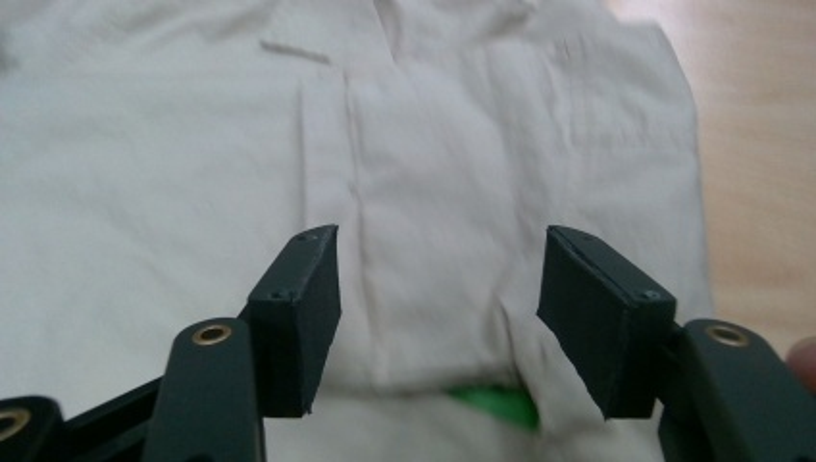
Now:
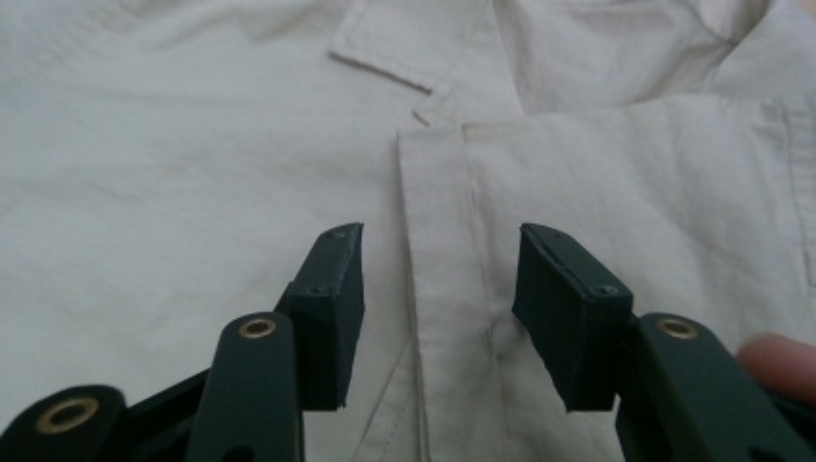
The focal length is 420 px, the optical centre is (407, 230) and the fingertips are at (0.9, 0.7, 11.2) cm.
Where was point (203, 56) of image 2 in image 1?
[171, 52]
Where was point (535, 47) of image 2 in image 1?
[406, 28]
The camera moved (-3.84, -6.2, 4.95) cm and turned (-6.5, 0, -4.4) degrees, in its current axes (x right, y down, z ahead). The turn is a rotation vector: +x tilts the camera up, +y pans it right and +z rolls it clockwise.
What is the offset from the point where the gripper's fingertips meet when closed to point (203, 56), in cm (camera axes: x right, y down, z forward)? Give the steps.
Match in image 1: (171, 52)
Lens distortion: small
Corrected for the turn = (171, 52) rotated by (6.5, 0, 4.4) degrees = (174, -26)
Shift in y = -26 - 56 = -82 px
Pixels from centre = -26 - 230 = -256 px
Depth = (focal length * move down - pixels from centre * move ahead) / shift = (420 * (-6.2) - (-256) * 4.95) / (-82) = (-2604 - (-1267.2)) / (-82) = -1336.8 / (-82) = 16.3 cm
Right of the camera ~ -8.0 cm
Down from the camera ~ -6.8 cm
Offset = (right, down, depth) - fingertips = (-8.0, -6.8, 16.3) - (0.9, 0.7, 11.2) = (-8.9, -7.5, 5.1) cm
Between the fingers? no
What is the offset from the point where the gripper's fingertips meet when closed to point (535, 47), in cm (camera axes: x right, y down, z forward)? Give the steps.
Match in image 1: (406, 28)
Lens distortion: small
Corrected for the turn = (406, 28) rotated by (6.5, 0, 4.4) degrees = (424, -34)
Shift in x = 424 - 535 = -111 px
Pixels from centre = 424 - 407 = 17 px
Depth = (focal length * move right - pixels from centre * move ahead) / shift = (420 * (-3.84) - 17 * 4.95) / (-111) = (-1612.8 - 84.15) / (-111) = -1696.95 / (-111) = 15.3 cm
Right of the camera = (x - centre x) * depth / focal length = (535 - 407) * 15.3 / 420 = 4.7 cm
Down from the camera = (y - centre y) * depth / focal length = (47 - 230) * 15.3 / 420 = -6.7 cm
Offset = (right, down, depth) - fingertips = (4.7, -6.7, 15.3) - (0.9, 0.7, 11.2) = (3.8, -7.4, 4.1) cm
Between the fingers? no
